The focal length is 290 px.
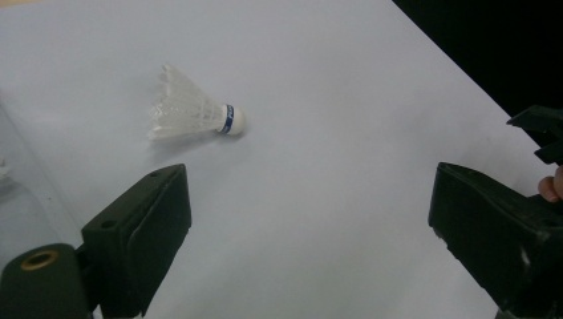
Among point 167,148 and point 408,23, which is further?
point 408,23

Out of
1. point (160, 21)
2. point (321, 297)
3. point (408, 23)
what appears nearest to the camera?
point (321, 297)

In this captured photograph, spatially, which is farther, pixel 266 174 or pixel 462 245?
pixel 266 174

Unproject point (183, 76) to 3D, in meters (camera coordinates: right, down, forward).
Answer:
(-0.076, -0.064, 0.222)

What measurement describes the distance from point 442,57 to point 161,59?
0.409 metres

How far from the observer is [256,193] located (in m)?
0.257

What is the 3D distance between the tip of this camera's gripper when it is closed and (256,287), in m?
0.147

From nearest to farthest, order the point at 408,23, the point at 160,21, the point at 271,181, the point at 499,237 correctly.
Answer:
the point at 499,237, the point at 271,181, the point at 160,21, the point at 408,23

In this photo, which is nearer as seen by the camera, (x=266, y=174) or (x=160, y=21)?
(x=266, y=174)

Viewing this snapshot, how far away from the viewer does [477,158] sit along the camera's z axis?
1.226ft

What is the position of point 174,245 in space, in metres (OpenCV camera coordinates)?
(-0.031, 0.025, 0.083)

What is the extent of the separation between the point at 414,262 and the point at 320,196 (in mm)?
114

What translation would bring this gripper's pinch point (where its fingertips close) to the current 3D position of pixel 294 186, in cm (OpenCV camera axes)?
(0.2, 1.8, 15.8)

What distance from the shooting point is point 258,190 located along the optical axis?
25.8 centimetres

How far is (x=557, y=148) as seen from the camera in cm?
27.0

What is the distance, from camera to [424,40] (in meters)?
0.450

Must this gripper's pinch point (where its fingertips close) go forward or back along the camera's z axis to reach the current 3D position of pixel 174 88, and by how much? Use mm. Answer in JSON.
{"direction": "forward", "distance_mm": 98}

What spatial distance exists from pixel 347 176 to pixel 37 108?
0.276 meters

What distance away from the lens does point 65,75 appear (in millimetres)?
244

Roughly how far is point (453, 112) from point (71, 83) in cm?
44.6

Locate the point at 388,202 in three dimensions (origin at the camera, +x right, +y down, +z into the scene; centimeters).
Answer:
(11.1, 4.5, 30.0)

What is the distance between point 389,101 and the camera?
36.6 centimetres

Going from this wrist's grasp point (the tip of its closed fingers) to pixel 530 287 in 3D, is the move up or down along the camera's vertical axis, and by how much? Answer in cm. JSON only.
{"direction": "down", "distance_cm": 2.1}

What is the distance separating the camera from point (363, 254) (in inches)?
10.47

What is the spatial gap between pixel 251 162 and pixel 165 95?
96 mm

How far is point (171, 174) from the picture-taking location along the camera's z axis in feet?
0.278
